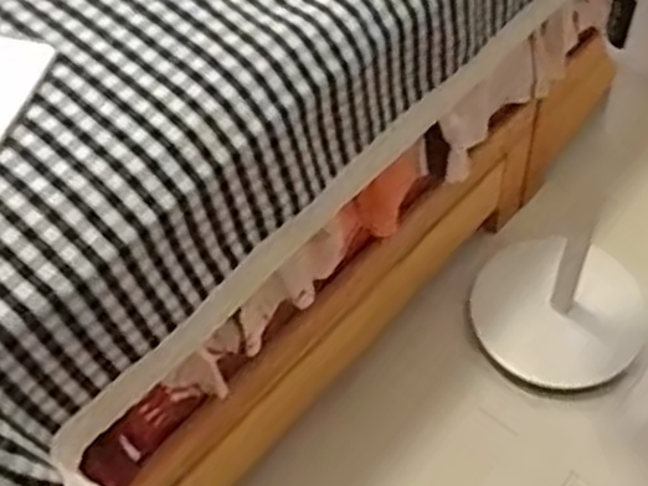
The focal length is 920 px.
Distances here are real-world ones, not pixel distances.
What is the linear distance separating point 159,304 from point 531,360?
31.07 inches

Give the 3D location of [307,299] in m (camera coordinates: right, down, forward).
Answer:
(-0.017, 0.073, 1.209)

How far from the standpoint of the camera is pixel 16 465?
86.3 cm

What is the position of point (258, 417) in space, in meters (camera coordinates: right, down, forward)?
(-0.085, 0.244, 1.326)

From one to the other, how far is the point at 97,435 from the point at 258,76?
0.40m

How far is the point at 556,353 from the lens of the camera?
1555 mm

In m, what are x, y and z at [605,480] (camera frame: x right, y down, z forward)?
(0.456, 0.389, 1.440)

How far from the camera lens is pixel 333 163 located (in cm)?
111.2

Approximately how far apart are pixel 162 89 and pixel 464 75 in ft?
1.49

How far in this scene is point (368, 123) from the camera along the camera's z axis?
3.698 feet

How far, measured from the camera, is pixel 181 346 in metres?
1.02

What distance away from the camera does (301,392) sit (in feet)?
4.83

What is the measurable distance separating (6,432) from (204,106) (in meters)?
0.35

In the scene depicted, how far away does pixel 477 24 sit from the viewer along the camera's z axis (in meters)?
1.22

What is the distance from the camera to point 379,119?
1.14 metres

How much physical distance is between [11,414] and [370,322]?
2.394ft

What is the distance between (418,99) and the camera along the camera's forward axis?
1.19 m
